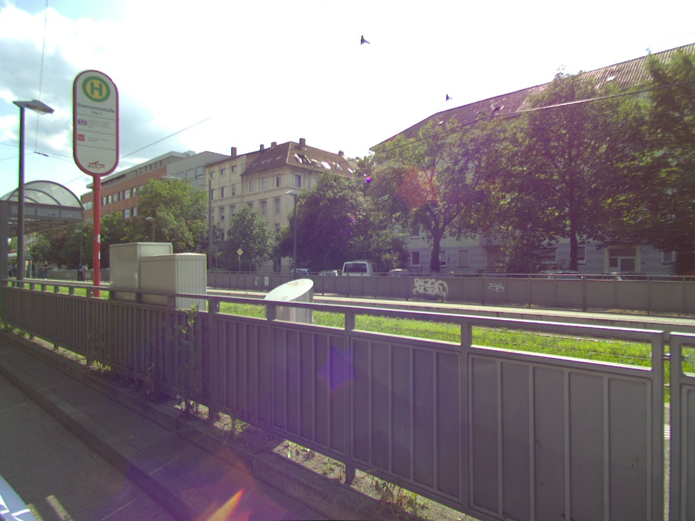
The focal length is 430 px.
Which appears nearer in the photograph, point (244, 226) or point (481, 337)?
point (481, 337)

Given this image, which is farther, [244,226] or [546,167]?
[244,226]

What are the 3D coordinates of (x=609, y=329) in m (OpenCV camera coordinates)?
(5.57, 1.42, 9.48)

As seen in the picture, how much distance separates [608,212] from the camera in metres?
20.4

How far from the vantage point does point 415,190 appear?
28169 millimetres

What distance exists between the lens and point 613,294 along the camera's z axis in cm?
1160

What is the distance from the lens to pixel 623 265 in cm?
3371

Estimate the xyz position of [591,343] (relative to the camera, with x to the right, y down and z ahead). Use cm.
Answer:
(455, 150, 830)

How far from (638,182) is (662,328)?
44.1 feet

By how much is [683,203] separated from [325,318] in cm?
1830

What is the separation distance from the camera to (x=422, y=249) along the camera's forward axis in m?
44.8

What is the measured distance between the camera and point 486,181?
2608 centimetres

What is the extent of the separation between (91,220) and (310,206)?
97.3ft

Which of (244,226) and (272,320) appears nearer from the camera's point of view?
(272,320)

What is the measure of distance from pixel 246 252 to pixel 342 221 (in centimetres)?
833

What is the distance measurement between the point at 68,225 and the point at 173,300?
878 centimetres

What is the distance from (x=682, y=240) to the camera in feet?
65.8

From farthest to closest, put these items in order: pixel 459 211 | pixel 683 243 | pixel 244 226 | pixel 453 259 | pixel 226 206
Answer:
pixel 226 206 → pixel 453 259 → pixel 244 226 → pixel 459 211 → pixel 683 243

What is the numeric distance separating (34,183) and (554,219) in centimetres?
2608

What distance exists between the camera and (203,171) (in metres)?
72.8

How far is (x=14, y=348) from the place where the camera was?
275 inches

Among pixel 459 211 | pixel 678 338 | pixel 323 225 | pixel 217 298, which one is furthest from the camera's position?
pixel 323 225

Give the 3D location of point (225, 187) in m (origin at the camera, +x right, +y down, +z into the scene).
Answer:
(-19.50, -11.31, 68.29)
